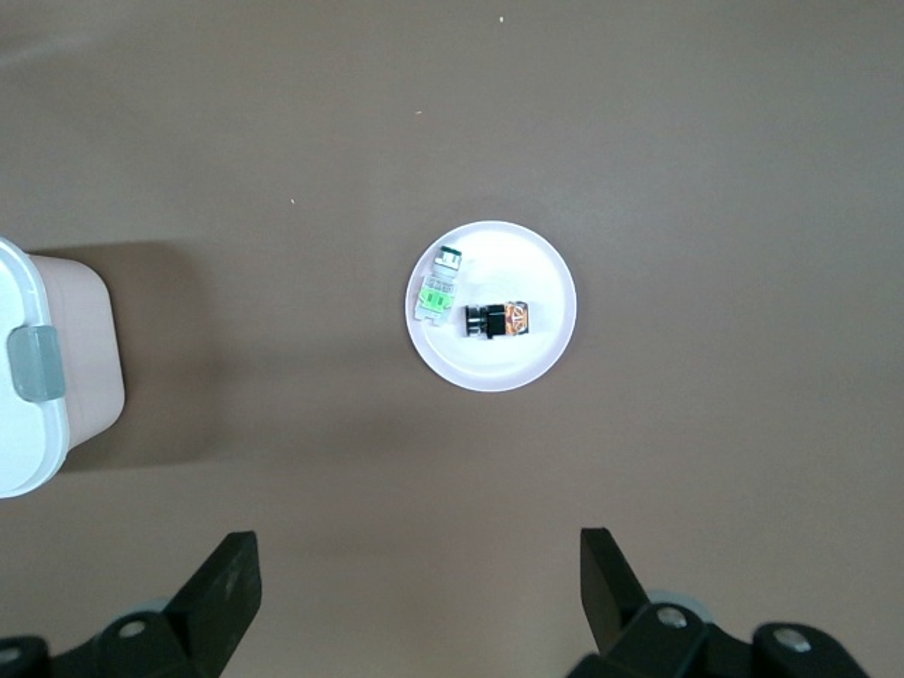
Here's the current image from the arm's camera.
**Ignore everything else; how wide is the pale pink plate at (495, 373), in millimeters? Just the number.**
185

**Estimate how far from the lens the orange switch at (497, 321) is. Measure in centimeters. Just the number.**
58.7

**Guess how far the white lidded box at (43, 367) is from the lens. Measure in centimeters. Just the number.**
46.6

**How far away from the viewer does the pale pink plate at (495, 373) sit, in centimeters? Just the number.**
61.2

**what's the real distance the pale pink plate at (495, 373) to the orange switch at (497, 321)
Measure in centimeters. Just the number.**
6.3

